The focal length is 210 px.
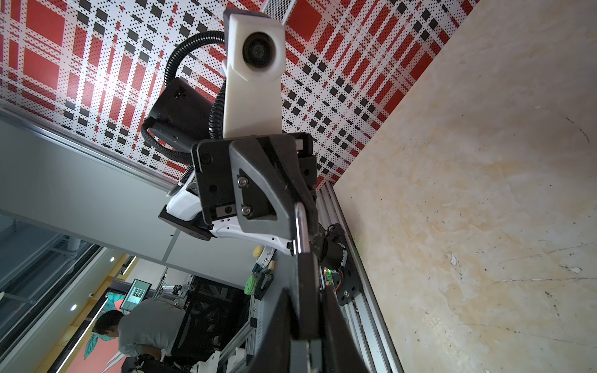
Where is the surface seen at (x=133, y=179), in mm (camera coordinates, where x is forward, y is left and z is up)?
(713, 578, 9)

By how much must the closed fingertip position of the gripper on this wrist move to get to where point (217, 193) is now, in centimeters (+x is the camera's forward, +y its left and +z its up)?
(6.9, 6.6, 4.2)

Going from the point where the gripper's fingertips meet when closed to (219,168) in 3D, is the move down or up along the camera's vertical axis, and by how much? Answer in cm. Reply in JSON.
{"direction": "up", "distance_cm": 6.0}

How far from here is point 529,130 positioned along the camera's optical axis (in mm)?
310

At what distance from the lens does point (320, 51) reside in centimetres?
59.1

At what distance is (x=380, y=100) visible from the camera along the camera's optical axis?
67.3 cm

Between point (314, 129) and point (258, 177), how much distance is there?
59.6cm

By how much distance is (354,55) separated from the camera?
0.60 m

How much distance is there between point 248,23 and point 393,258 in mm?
423

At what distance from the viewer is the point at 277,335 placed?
0.07 m

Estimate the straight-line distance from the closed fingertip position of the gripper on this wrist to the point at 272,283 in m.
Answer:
0.78

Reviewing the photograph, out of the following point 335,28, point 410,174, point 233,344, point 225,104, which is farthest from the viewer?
point 233,344

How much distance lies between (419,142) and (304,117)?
343mm

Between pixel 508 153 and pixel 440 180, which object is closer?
pixel 508 153

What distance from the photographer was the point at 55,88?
570mm

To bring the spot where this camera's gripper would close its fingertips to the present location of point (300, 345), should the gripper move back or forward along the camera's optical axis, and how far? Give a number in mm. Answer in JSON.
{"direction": "back", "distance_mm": 27}

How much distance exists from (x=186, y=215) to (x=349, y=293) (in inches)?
14.63

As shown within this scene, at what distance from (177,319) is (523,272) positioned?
87.64 inches

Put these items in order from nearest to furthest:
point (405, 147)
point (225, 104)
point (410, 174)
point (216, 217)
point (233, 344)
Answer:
point (225, 104) < point (216, 217) < point (410, 174) < point (405, 147) < point (233, 344)

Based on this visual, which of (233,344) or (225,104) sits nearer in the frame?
(225,104)

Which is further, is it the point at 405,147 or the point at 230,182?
the point at 405,147

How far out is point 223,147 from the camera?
0.15 metres

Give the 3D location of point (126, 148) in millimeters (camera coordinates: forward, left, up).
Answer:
(664, 561, 102)

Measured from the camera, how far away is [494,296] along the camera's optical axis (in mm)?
264

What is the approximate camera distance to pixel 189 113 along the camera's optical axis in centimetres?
20.5

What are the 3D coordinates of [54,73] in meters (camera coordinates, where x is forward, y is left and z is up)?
(0.553, 0.657, 0.269)

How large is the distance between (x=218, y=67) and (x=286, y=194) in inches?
23.64
